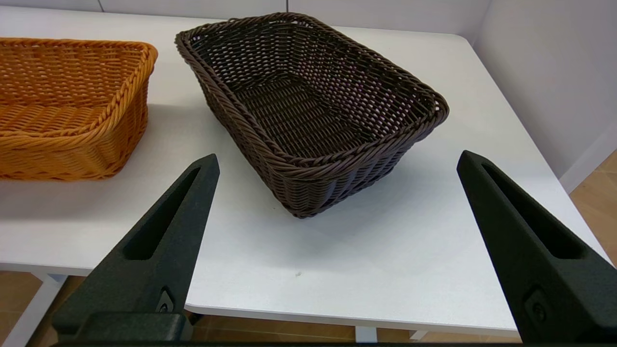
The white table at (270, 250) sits 32.7 cm from the camera.
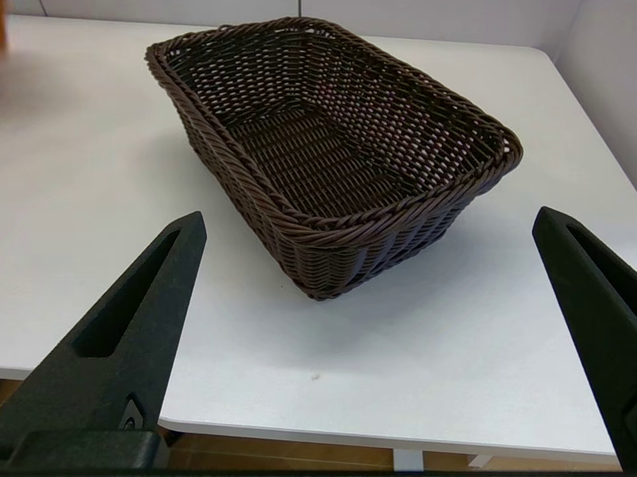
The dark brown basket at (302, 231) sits 27.4 cm from the camera.
